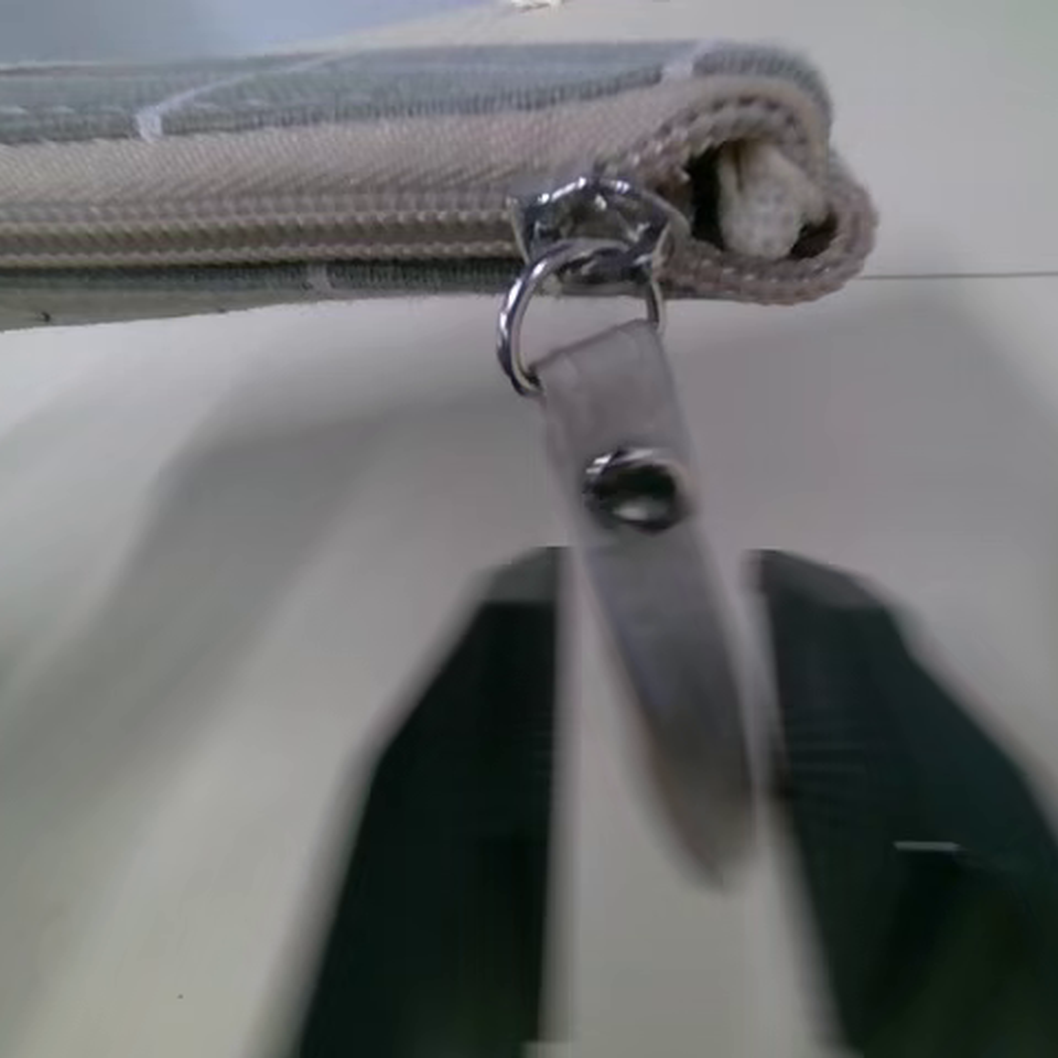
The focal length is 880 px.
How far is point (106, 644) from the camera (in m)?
0.189
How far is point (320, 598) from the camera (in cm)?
17.7
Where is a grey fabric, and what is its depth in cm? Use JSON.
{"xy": [609, 391], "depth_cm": 8.6}
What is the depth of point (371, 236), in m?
0.090
